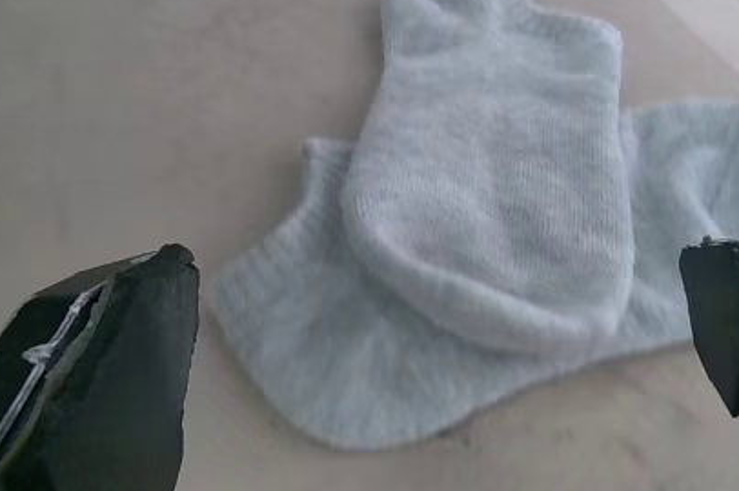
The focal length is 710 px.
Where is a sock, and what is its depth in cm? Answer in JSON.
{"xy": [486, 210], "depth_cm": 20.1}
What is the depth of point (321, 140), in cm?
21.2
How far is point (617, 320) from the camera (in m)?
0.182
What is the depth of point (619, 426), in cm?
16.6
